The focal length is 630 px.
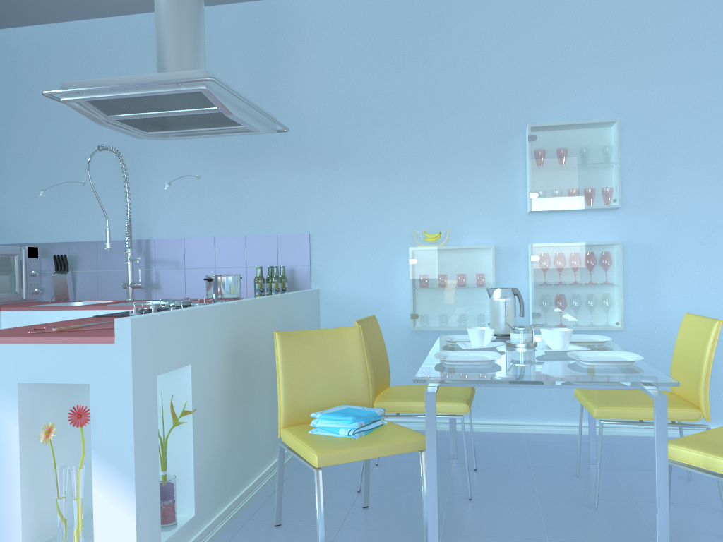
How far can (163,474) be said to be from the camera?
193cm

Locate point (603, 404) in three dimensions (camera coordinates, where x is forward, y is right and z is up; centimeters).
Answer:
(236, 91, -50)

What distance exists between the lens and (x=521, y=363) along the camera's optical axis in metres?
2.09

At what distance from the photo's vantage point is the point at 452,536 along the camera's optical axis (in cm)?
213

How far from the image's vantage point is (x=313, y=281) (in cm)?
363

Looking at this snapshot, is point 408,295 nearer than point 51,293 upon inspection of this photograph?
Yes

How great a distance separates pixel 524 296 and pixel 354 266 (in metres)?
0.95

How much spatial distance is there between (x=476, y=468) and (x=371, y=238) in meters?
1.39

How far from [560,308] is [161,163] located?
2.47m

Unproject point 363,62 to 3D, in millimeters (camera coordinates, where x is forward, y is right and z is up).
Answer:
(3561, 10, 1187)

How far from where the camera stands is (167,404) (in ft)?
6.73

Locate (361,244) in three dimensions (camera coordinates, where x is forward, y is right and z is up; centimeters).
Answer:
(358, 0, 15)

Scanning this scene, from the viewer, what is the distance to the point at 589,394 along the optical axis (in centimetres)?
256

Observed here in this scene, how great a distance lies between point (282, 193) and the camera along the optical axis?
366 cm

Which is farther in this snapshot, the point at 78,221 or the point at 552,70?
the point at 78,221

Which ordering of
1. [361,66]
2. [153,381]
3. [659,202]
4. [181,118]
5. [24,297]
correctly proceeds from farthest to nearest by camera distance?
1. [24,297]
2. [361,66]
3. [659,202]
4. [181,118]
5. [153,381]

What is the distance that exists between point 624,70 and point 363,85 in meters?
1.40

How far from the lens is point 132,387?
5.56ft

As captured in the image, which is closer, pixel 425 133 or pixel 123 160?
pixel 425 133

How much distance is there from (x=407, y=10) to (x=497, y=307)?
5.95 feet

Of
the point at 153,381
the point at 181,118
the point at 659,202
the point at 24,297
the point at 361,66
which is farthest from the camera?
the point at 24,297

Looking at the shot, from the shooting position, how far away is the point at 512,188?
3.41 metres

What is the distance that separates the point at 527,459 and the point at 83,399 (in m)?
1.96
